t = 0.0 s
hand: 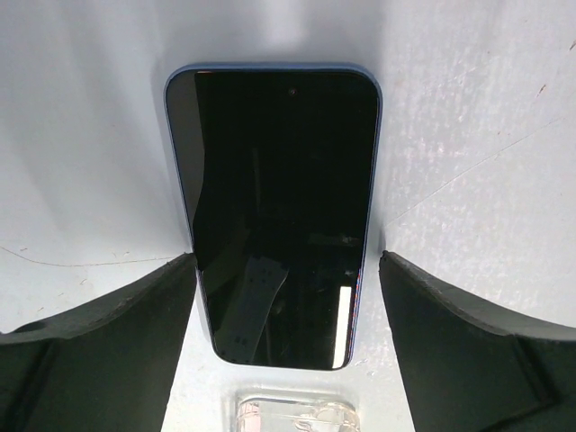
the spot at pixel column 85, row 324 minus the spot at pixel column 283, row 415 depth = -5.7 in.
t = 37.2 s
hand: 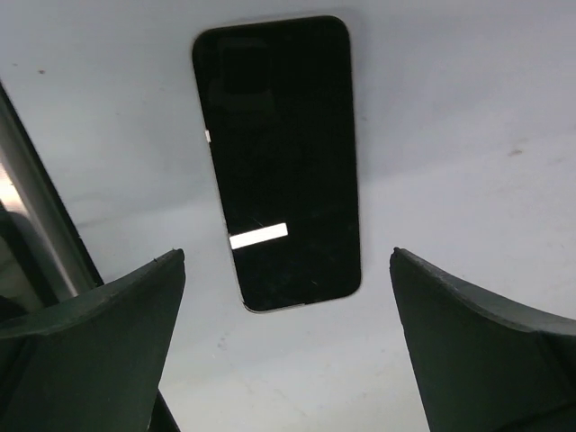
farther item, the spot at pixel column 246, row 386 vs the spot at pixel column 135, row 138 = The spot at pixel column 246, row 386.
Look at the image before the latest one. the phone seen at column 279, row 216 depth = 5.3 in.
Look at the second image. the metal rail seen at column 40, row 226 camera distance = 6.5 in.
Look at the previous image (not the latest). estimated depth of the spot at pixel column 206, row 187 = 5.1 in.
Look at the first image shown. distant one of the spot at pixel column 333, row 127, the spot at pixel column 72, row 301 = The spot at pixel column 72, row 301.
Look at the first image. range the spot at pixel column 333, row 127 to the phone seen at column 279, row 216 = 1.6 in.
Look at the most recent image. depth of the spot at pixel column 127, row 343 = 3.8 in.
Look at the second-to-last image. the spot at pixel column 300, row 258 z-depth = 5.7 in.
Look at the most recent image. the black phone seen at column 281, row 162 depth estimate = 6.8 in.
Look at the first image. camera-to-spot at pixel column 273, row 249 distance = 5.6 in.
